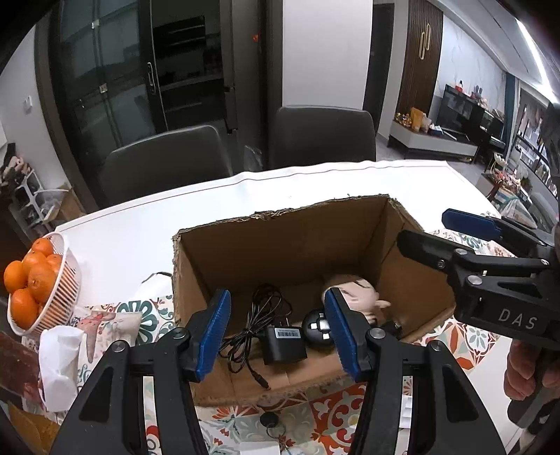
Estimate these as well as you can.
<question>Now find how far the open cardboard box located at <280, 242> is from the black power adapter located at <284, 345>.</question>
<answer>11.3 cm.</answer>
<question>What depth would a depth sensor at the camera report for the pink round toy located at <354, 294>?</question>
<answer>24.4 cm.</answer>
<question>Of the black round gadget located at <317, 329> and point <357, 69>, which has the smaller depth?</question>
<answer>The black round gadget located at <317, 329>.</answer>
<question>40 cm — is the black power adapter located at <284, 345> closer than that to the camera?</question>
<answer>Yes.</answer>
